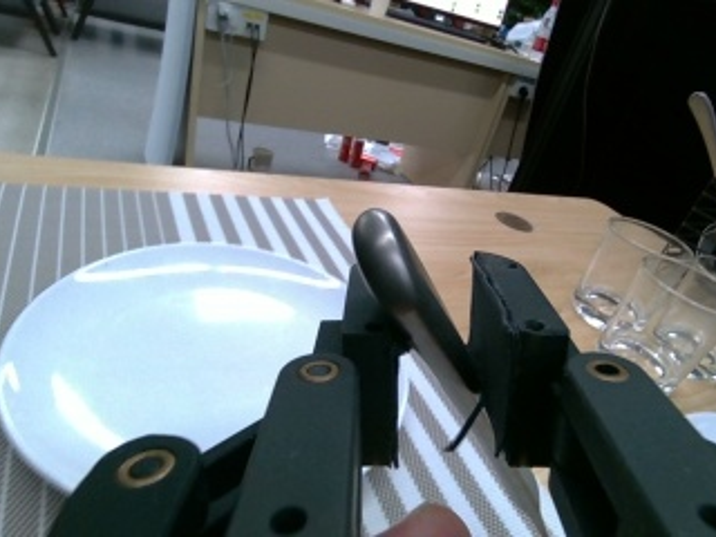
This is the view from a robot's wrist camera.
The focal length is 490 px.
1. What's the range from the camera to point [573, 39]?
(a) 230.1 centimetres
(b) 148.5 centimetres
b
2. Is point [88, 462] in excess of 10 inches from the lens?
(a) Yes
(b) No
b
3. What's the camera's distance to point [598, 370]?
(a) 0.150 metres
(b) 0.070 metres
b
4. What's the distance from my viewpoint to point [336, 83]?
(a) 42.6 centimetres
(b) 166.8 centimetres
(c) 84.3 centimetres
b
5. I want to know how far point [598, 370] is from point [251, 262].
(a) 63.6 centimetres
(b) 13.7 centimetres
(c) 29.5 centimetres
c
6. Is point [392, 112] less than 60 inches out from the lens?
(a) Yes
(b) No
b
